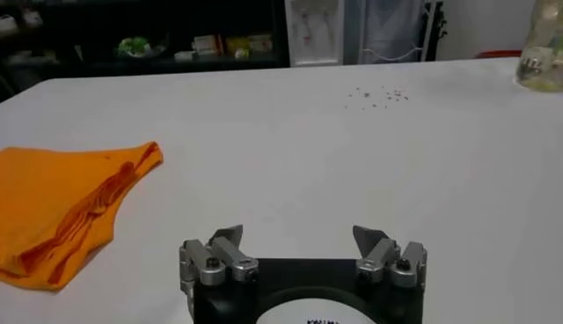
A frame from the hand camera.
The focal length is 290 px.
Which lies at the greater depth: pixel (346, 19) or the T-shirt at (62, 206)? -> pixel (346, 19)
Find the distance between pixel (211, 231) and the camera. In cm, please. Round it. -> 32 centimetres
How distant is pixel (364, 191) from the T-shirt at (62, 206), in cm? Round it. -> 39 centimetres
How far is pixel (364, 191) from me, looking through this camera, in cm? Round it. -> 35 centimetres
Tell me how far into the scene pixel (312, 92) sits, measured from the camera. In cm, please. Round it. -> 57 centimetres
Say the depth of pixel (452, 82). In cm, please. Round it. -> 54 centimetres
